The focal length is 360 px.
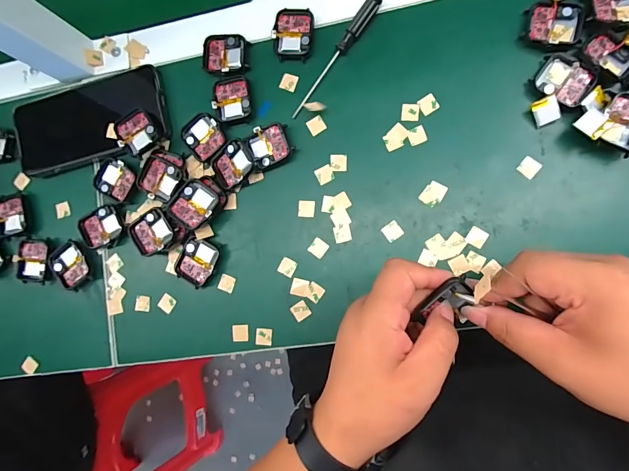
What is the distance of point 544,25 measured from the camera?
290 mm

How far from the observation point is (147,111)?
37.1 cm

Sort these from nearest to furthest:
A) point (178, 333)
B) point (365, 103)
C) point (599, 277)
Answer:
point (599, 277)
point (365, 103)
point (178, 333)

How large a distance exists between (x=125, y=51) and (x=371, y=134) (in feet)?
0.90

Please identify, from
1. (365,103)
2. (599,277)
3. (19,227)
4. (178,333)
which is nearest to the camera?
(599,277)

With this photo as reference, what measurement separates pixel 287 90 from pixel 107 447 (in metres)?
0.82

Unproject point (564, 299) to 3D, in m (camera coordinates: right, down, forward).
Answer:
(0.139, 0.036, 0.188)

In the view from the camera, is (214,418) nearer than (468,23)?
No

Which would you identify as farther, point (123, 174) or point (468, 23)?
point (123, 174)

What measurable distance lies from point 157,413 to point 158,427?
49 mm

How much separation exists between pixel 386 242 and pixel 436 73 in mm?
158

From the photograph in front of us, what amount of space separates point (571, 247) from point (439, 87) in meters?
0.18

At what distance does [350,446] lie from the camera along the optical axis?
0.747 ft

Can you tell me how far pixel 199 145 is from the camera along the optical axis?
364mm

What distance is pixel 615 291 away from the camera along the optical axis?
17.3 centimetres

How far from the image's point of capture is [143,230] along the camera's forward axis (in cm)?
36.4

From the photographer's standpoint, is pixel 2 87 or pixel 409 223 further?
pixel 2 87

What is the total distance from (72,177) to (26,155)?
56mm

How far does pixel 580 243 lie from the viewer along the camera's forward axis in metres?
0.29

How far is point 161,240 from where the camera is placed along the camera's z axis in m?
0.36

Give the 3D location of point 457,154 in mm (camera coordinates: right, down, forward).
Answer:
(129, -73, 313)

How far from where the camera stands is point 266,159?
34.5cm

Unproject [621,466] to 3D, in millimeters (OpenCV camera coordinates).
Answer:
(185, 139, 201)
